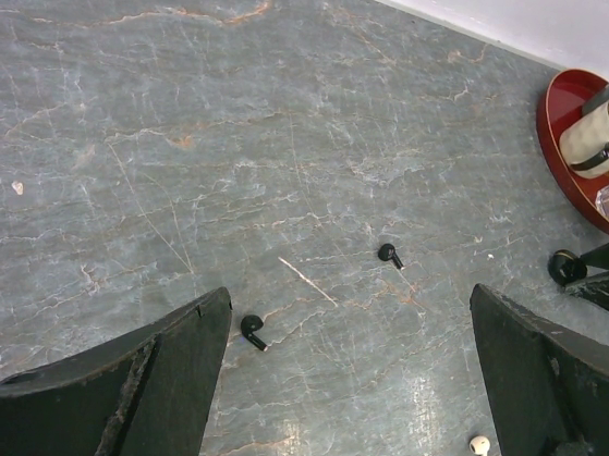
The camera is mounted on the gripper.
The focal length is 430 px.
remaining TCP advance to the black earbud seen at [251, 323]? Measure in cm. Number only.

9.0

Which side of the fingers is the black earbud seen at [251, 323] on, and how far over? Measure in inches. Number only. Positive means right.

-3.2

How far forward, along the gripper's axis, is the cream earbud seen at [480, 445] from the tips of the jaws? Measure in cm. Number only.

2.7

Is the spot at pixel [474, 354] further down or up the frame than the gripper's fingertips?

down

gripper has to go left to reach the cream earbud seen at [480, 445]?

nope

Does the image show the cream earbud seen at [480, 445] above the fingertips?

nope

